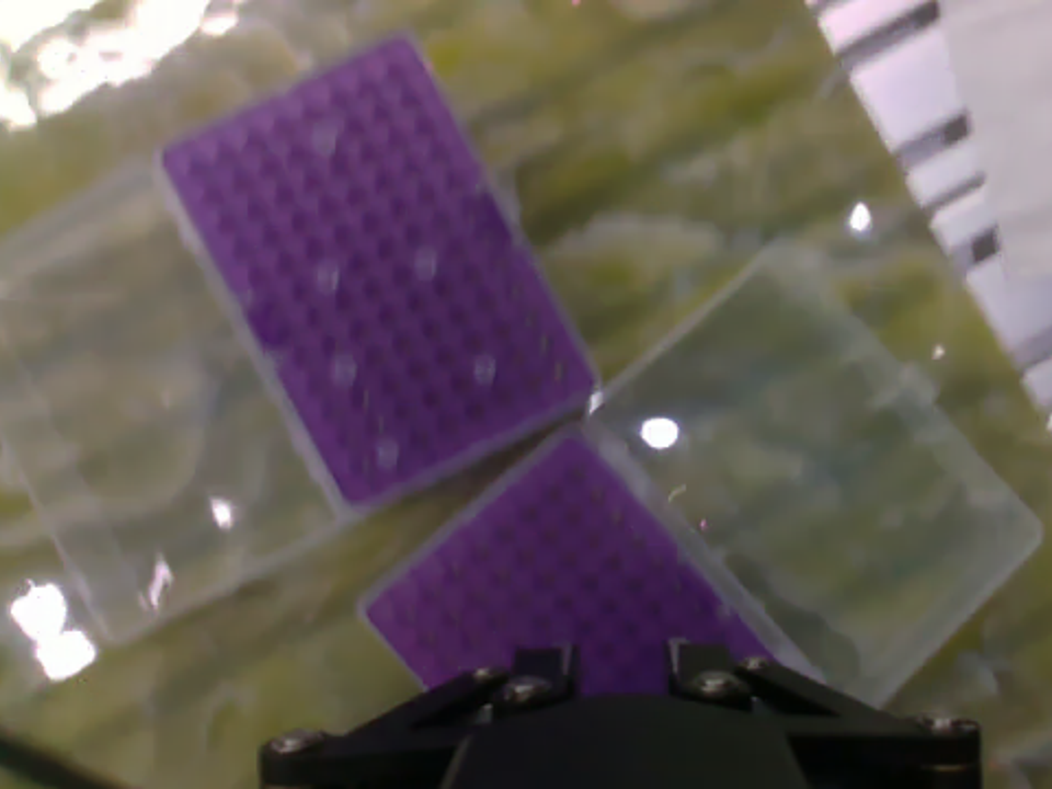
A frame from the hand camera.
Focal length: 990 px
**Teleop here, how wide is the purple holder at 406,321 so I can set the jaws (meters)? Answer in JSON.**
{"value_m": 0.075}

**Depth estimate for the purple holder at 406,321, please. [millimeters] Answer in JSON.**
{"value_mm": 273}

